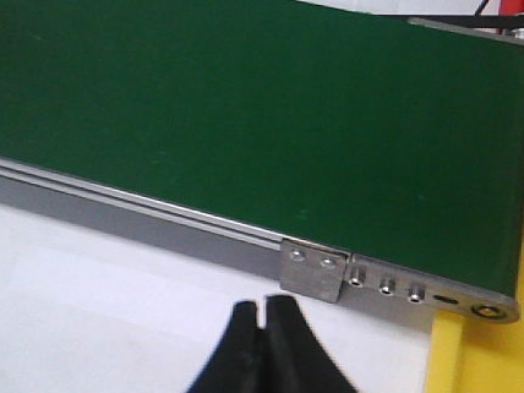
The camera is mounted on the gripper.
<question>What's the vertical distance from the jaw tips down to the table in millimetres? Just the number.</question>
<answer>221</answer>
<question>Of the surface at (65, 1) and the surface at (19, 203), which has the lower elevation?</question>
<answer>surface at (19, 203)</answer>
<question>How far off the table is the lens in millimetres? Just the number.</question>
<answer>340</answer>
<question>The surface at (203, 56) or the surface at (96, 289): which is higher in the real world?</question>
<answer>surface at (203, 56)</answer>
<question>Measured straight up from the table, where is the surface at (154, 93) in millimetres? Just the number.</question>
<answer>71</answer>
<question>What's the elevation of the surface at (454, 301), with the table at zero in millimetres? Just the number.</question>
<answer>59</answer>
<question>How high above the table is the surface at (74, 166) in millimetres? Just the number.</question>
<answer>71</answer>
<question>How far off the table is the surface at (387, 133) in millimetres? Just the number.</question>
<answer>70</answer>
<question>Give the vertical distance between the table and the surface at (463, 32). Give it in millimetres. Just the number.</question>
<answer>72</answer>
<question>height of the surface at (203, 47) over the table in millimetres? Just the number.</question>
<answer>72</answer>
